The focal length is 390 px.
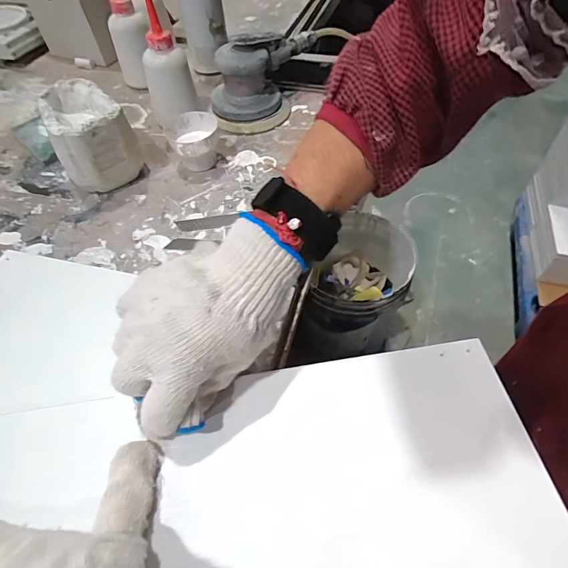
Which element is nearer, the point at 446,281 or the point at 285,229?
the point at 285,229

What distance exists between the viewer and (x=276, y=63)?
0.521 meters

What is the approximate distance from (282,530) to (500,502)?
0.413ft

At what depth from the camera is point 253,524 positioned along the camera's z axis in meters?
0.225

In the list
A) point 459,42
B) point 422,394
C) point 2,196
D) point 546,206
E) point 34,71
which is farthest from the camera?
point 546,206

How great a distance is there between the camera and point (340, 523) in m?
0.224

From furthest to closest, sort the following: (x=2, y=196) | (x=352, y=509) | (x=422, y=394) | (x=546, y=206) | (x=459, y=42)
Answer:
(x=546, y=206)
(x=2, y=196)
(x=422, y=394)
(x=352, y=509)
(x=459, y=42)

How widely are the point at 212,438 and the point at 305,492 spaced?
0.067 metres

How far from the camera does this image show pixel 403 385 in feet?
0.879

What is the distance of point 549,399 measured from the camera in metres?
0.312

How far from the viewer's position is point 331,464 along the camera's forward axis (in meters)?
0.245

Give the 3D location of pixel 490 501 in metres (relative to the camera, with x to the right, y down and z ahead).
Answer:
(0.119, 0.125, 0.223)

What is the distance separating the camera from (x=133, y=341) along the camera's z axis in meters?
0.221

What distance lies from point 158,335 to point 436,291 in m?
1.253

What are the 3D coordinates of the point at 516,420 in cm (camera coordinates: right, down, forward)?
(15.0, 8.8, 25.0)

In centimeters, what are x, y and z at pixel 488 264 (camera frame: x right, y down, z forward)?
(73.1, -7.0, 137.7)

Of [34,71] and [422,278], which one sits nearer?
[34,71]

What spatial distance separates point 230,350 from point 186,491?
9.5 cm

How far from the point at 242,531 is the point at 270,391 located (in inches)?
3.29

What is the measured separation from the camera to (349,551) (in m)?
0.215

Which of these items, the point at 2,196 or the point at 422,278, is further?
the point at 422,278

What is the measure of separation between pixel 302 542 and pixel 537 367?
0.862 ft

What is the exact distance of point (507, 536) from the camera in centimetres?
21.2
